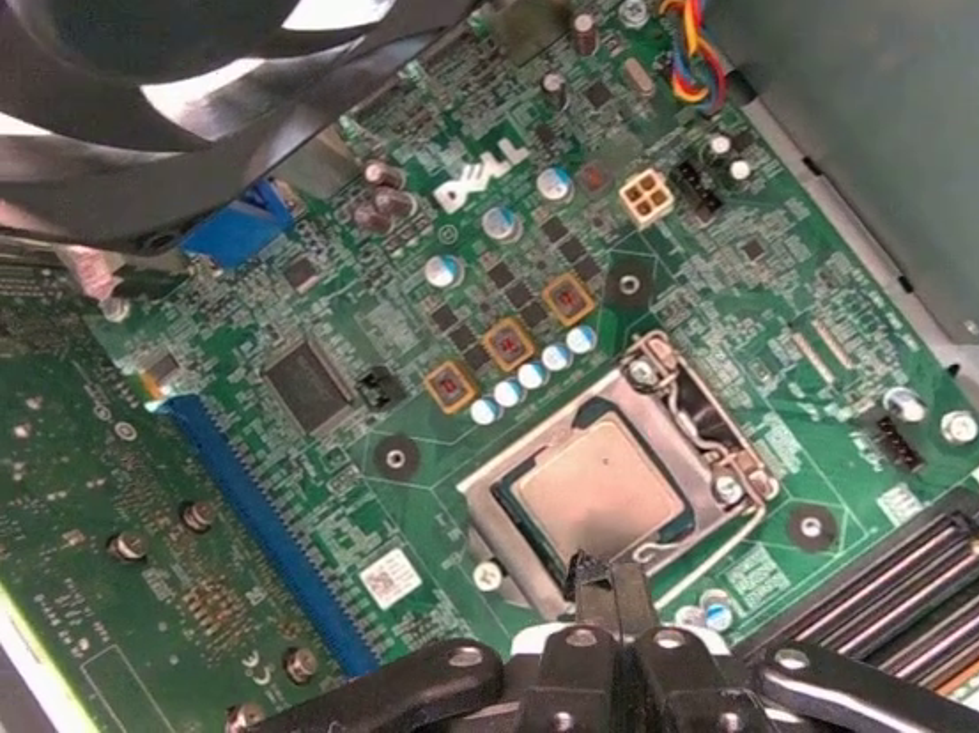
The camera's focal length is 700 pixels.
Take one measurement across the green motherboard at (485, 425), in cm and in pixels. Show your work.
True size ≈ 17.9 cm
Edges: (82, 702), (811, 202)
Size in pixels = sqrt((811 - 82)^2 + (702 - 202)^2) = 884 px
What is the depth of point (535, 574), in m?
0.173
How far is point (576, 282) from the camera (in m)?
0.172
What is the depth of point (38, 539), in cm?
12.2
